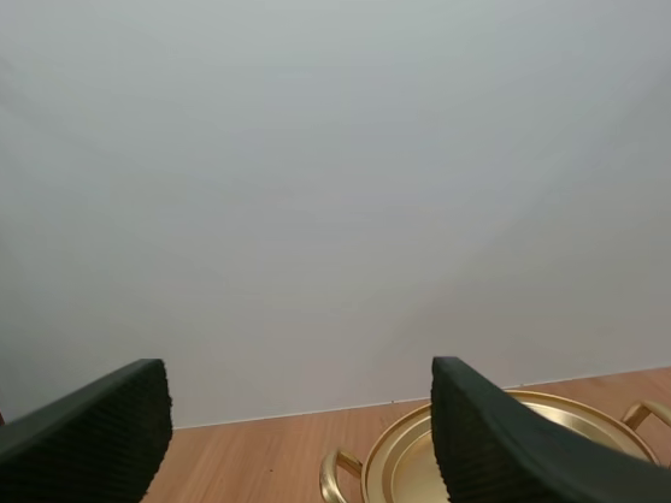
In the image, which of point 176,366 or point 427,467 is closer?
point 427,467

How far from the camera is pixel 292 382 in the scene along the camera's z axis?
20.14 inches

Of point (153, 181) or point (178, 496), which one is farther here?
point (153, 181)

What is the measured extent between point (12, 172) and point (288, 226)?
0.281 metres

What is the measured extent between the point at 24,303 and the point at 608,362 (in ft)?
2.057

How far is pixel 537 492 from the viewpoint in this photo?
6.1cm

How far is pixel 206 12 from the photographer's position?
1.400 feet

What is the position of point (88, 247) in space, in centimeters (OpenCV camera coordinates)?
(-25.7, -0.4, 49.3)

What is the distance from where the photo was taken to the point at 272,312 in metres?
0.494

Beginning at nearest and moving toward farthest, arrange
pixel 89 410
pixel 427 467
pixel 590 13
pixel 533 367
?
pixel 89 410 < pixel 427 467 < pixel 590 13 < pixel 533 367

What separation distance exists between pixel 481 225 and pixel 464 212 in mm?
22

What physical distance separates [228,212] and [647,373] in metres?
0.458

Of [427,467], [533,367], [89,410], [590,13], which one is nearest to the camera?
[89,410]

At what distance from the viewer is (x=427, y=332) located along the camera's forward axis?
486 mm

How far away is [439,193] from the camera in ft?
1.488

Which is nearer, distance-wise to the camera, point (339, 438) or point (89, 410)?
point (89, 410)

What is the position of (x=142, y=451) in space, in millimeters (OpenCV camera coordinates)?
(-42, 44, 102)

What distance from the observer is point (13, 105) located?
457 mm

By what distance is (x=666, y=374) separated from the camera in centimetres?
45.6

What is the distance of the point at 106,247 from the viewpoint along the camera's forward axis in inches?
19.35

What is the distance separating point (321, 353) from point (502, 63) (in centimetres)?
33.6

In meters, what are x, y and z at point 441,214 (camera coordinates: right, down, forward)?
(0.104, -0.036, 0.458)

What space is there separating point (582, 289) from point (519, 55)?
0.771 feet
